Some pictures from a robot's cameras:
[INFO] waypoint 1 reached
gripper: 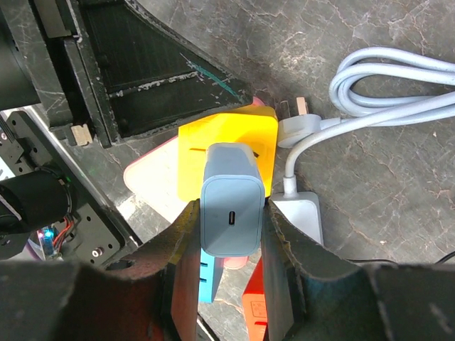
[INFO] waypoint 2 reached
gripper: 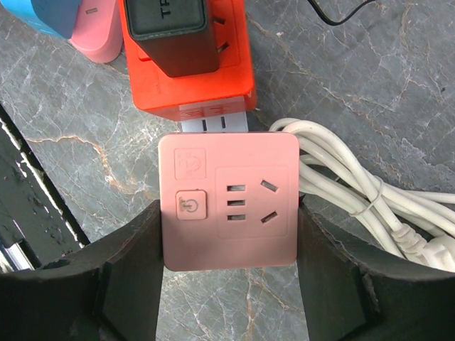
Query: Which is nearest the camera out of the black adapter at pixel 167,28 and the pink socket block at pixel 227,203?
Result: The black adapter.
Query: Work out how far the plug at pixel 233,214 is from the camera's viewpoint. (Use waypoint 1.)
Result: About 13.4 centimeters.
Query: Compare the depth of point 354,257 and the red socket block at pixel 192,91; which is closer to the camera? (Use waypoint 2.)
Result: Point 354,257.
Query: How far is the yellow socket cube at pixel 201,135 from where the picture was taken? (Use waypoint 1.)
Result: About 18.4 centimeters.
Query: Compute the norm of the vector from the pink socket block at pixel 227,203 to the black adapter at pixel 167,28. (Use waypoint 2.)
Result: About 7.0 centimeters.
